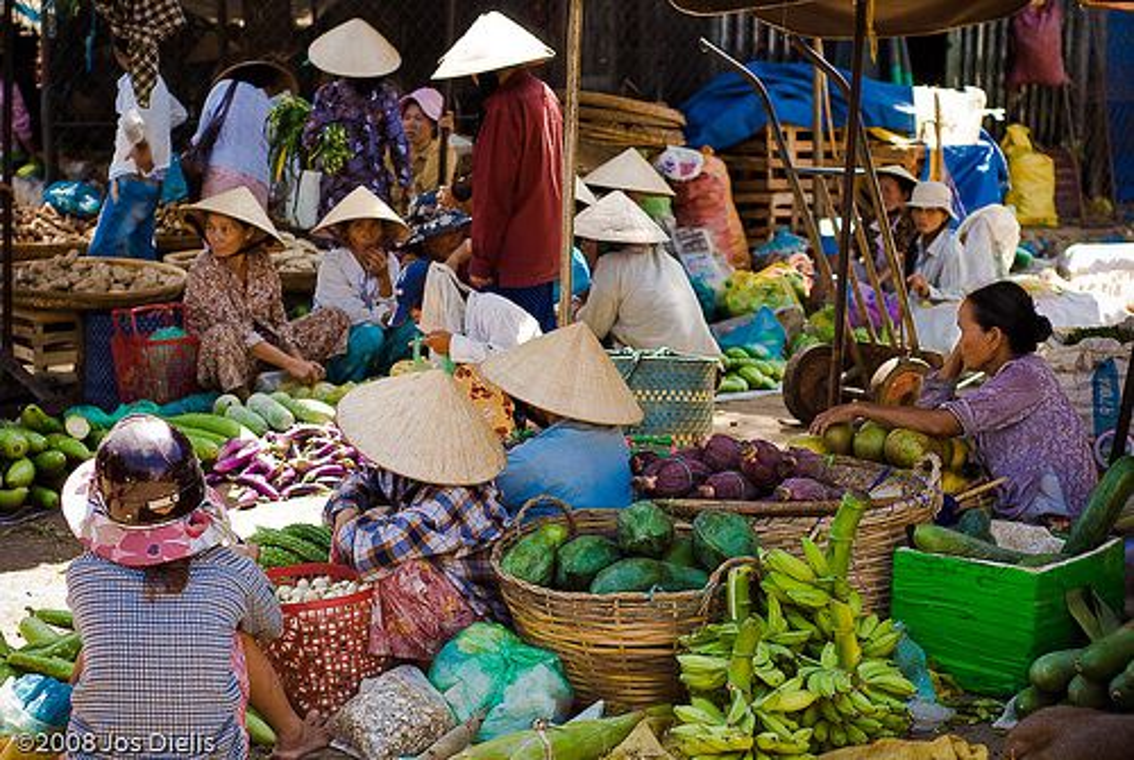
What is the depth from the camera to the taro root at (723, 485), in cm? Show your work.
Edge pixels: (697, 490), (756, 491)
Physical size across the line of sight ≈ 18.0 cm
Size in the image = √((756 - 697)² + (491 - 490)²) = 59 px
Focal length ≈ 1560 px
Depth = focal length · physical size / size in the image = 1560 · 18.0 / 59 = 475.9 cm
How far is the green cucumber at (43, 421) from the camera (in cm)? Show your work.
Edge pixels: (19, 415), (63, 428)
Physical size across the line of sight ≈ 20.7 cm
Size in the image = √((63 - 19)² + (428 - 415)²) = 46 px
Depth = focal length · physical size / size in the image = 1560 · 20.7 / 46 = 702.0 cm
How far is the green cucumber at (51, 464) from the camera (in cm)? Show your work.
Edge pixels: (34, 463), (68, 463)
Physical size across the line of sight ≈ 14.6 cm
Size in the image = 68 - 34 = 34 px
Depth = focal length · physical size / size in the image = 1560 · 14.6 / 34 = 669.9 cm
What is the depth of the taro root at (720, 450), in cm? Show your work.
Edge pixels: (703, 449), (742, 449)
Physical size across the line of sight ≈ 12.5 cm
Size in the image = 742 - 703 = 39 px
Depth = focal length · physical size / size in the image = 1560 · 12.5 / 39 = 500.0 cm
